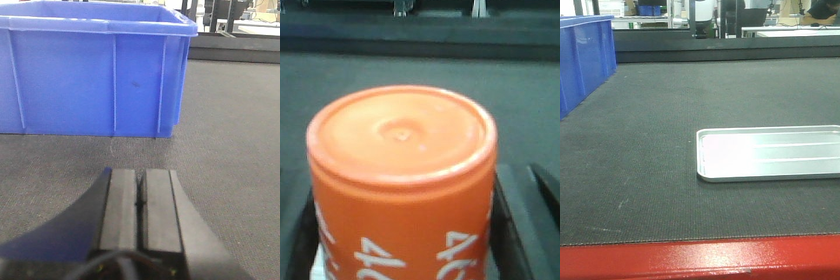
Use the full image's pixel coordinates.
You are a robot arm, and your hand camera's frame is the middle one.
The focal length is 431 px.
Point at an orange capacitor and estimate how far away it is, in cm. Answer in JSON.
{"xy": [401, 187], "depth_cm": 8.1}
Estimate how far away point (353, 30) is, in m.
1.106
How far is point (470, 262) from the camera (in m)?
0.096
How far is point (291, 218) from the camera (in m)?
0.091
